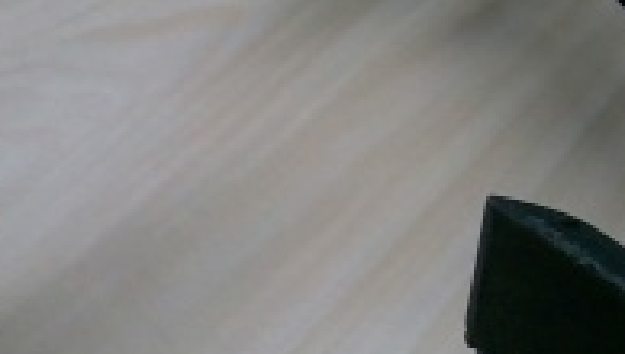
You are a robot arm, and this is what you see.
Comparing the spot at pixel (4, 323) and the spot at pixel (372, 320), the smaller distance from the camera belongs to the spot at pixel (4, 323).
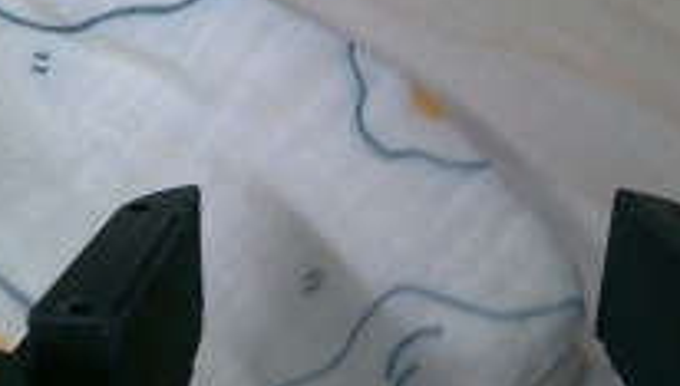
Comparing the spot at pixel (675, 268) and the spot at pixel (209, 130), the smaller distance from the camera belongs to the spot at pixel (675, 268).
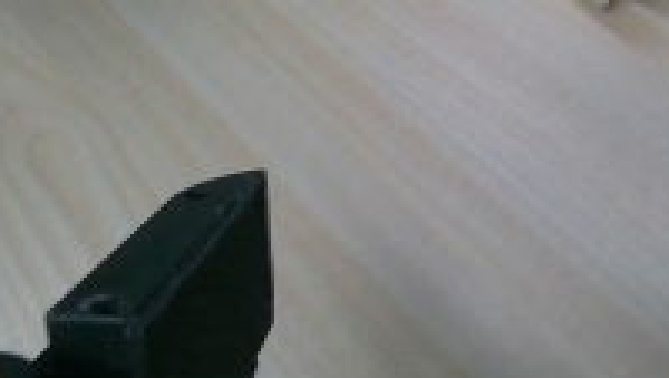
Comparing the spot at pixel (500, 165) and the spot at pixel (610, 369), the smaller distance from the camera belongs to the spot at pixel (610, 369).
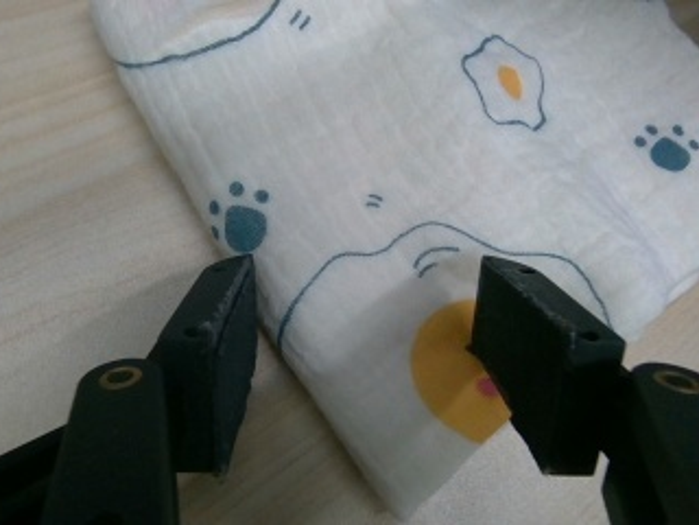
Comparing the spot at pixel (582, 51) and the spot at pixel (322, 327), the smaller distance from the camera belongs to the spot at pixel (322, 327).
